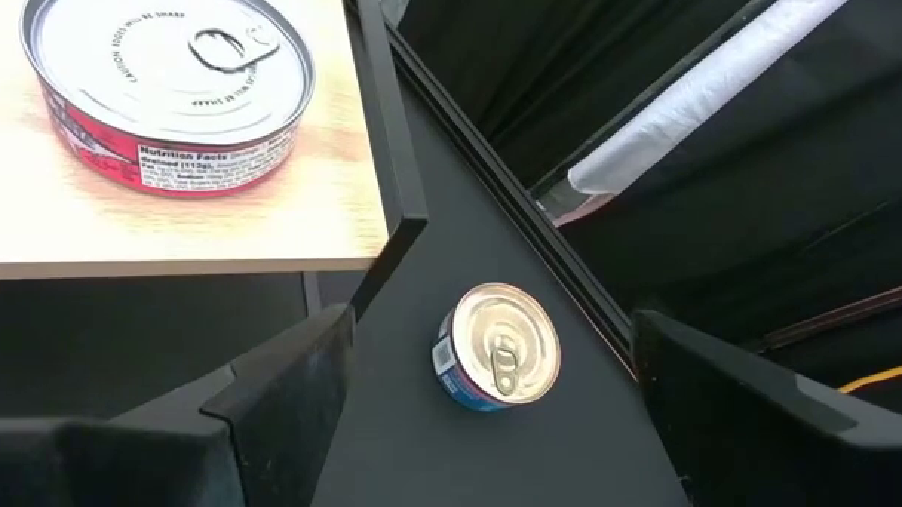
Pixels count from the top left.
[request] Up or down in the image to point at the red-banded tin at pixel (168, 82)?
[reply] up
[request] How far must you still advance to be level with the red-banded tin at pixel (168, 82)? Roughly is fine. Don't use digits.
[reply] seven centimetres
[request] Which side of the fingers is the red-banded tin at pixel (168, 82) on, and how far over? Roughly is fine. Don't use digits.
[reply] left by ten centimetres
